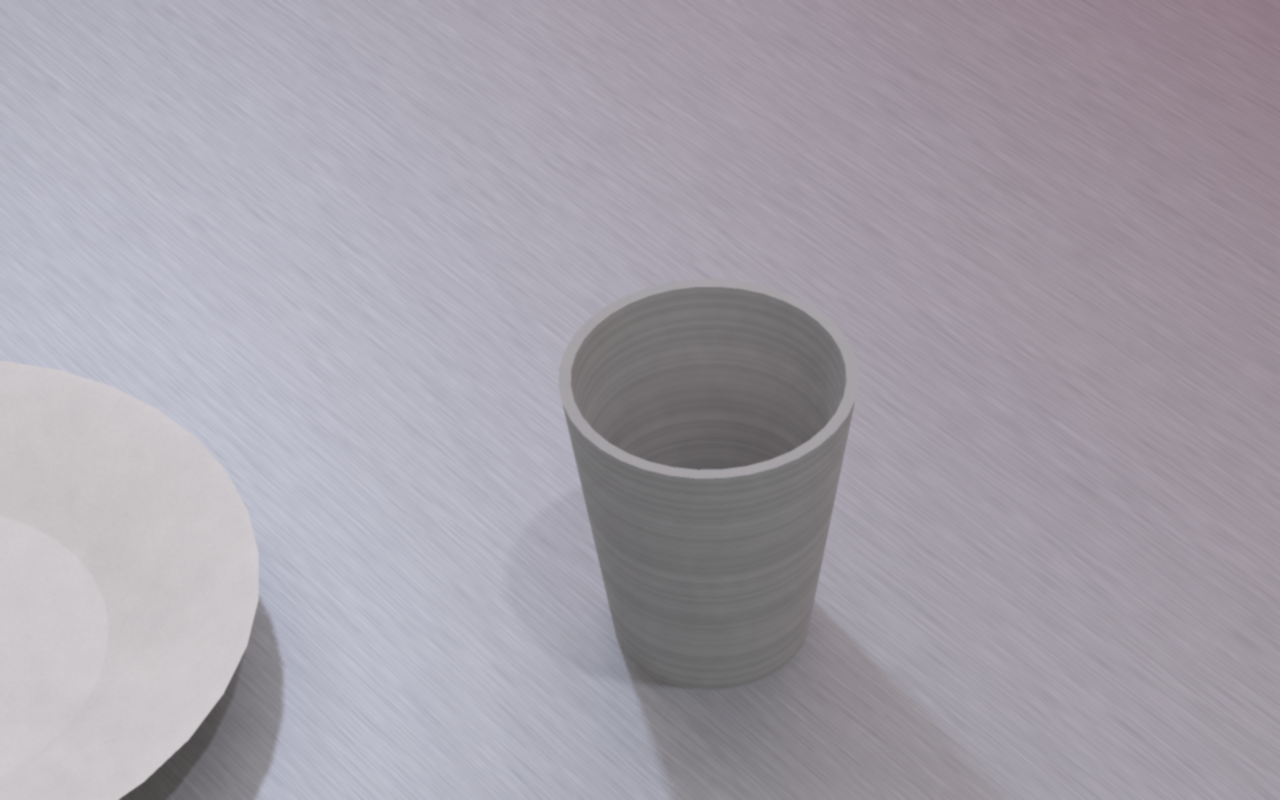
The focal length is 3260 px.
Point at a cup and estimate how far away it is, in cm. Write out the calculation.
Pixel: (709, 535)
Edges: (648, 672), (728, 280)
Size in the image = √((728 - 648)² + (672 - 280)²) = 400 px
Physical size ≈ 10.3 cm
Distance = focal length · physical size / size in the image = 3260 · 10.3 / 400 = 83.9 cm
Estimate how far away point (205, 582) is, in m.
0.844
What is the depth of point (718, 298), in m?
0.823
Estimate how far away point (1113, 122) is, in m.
1.006
